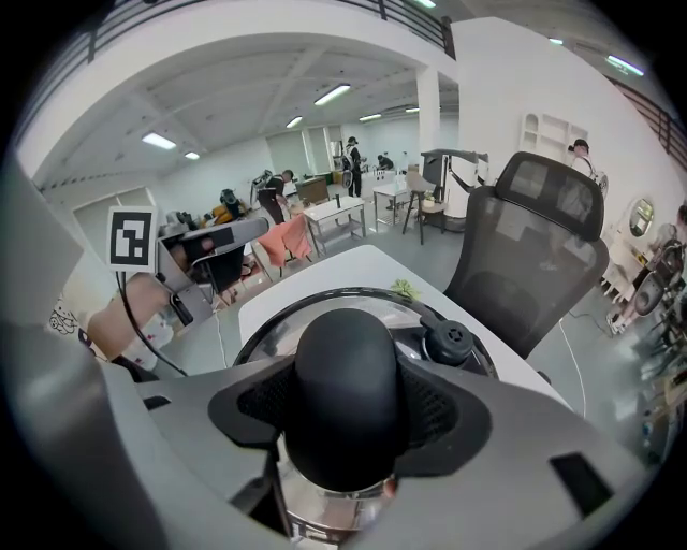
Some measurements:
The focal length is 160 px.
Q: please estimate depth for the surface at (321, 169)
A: 189.7 in.
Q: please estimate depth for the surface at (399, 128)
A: 169.0 in.
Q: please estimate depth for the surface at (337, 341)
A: 3.8 in.
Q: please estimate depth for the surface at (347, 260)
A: 24.1 in.
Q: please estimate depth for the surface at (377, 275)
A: 20.7 in.
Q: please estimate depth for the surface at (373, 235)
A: 89.2 in.
